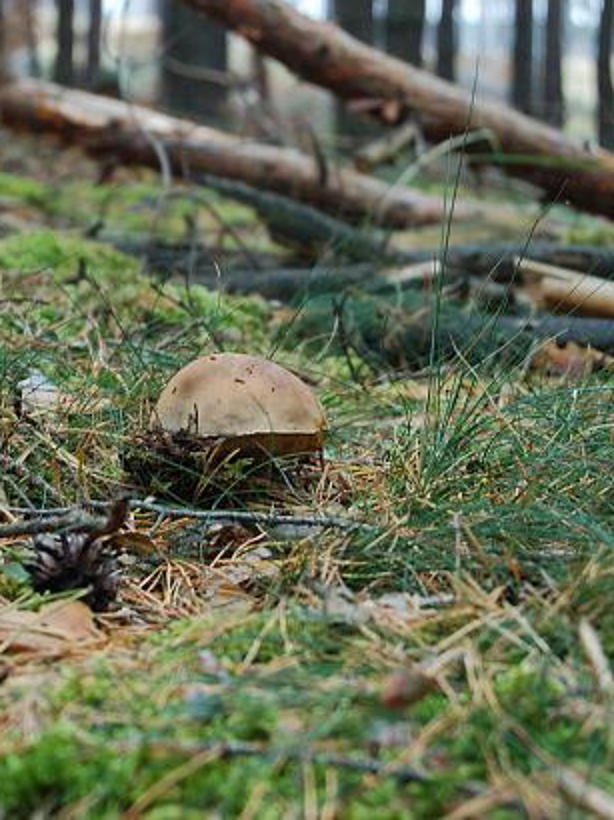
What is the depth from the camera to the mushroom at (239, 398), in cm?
191.6
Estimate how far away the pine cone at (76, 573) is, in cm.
159.9
